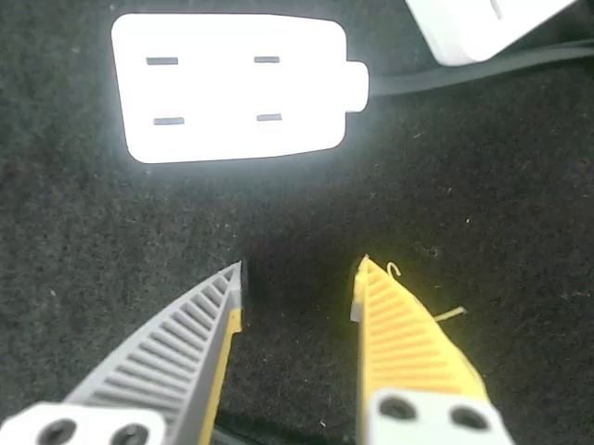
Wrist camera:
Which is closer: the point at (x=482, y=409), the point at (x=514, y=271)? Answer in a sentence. That's the point at (x=482, y=409).
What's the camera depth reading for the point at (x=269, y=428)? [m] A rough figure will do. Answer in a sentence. That's 0.14 m.
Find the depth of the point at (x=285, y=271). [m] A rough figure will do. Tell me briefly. About 0.12 m from the camera.
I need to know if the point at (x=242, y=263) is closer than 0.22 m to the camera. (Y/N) Y
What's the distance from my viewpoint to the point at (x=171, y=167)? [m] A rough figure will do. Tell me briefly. 0.11 m.
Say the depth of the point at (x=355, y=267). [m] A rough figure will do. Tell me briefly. 0.12 m from the camera.
